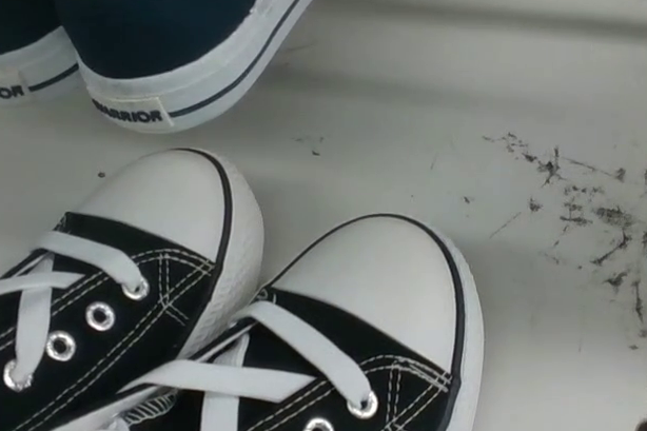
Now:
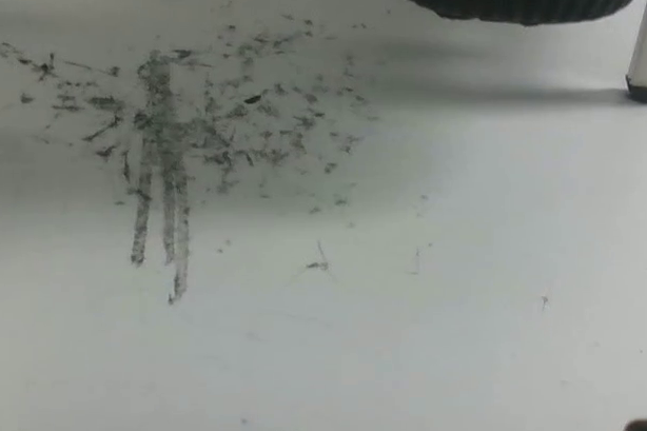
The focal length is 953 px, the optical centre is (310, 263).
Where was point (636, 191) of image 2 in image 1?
out of view
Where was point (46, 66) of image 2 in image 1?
[552, 165]
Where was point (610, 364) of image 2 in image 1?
out of view
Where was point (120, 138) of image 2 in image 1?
[630, 263]
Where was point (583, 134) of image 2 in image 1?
out of view
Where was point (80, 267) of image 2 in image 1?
[599, 420]
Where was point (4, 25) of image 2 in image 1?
[508, 110]
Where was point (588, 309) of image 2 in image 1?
out of view
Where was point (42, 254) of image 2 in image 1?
[562, 400]
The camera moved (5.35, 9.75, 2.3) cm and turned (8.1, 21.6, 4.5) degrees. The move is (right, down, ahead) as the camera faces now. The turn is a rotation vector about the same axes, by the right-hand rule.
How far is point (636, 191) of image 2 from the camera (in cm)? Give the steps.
In image 1: out of view, so can't triangulate
Estimated depth ≈ 34.2 cm
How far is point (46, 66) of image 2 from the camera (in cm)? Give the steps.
In image 1: (552, 165)
Lens distortion: small
Corrected for the turn = (552, 165) rotated by (-8.1, -21.6, -4.5) degrees = (184, 298)
Shift in y = 298 - 66 = 232 px
Pixels from centre = 298 - 263 = 35 px
Depth = (focal length · move down - pixels from centre · move ahead) / shift = (953 · 9.75 - 35 · 2.3) / 232 = (9291.75 - 80.5) / 232 = 9211.25 / 232 = 39.7 cm
